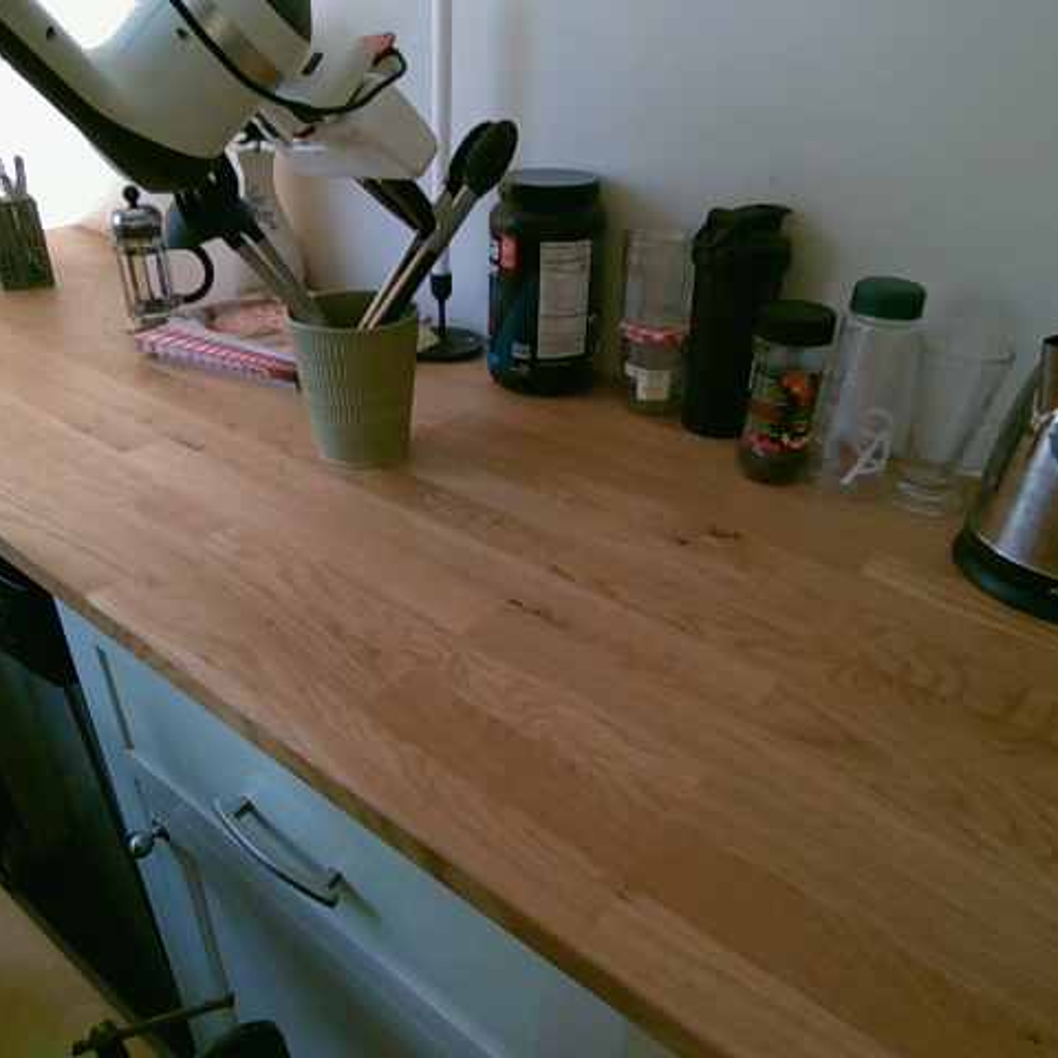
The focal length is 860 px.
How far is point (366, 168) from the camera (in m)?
0.736
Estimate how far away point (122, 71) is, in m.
0.559
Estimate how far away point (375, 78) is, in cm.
66.5
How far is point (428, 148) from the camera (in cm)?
69.6
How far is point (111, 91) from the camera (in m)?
0.545
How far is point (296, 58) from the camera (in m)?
0.592
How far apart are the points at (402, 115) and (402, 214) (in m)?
0.140
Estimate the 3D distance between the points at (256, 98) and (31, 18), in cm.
14.9
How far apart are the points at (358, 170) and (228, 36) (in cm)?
20.4
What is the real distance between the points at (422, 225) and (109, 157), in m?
0.309
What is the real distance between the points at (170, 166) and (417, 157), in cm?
19.7
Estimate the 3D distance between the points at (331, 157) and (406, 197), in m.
0.075
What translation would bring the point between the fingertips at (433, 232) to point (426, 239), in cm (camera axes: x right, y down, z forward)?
-0.6, 0.8, -0.6
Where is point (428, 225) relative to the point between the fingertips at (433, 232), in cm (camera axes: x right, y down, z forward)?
-0.3, 0.0, -1.7
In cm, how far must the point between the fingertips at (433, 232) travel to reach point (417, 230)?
2.1
